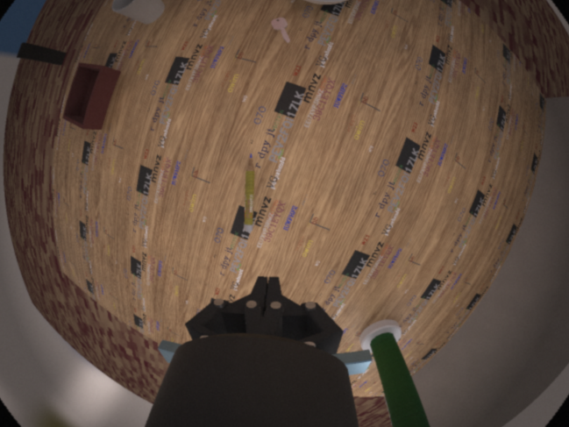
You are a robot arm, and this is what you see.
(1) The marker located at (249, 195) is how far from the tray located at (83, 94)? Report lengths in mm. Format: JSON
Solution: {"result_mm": 431}
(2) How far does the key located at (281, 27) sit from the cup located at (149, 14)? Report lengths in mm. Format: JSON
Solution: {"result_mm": 240}
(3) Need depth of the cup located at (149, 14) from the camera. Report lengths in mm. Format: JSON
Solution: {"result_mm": 190}
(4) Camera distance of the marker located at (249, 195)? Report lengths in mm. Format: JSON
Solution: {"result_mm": 286}
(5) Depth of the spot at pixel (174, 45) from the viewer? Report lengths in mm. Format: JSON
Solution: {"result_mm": 233}
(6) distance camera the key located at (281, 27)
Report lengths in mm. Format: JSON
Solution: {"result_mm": 222}
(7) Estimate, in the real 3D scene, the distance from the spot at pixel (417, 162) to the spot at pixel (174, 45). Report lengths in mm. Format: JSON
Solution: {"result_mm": 430}
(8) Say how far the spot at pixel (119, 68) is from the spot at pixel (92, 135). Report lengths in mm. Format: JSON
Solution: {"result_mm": 143}
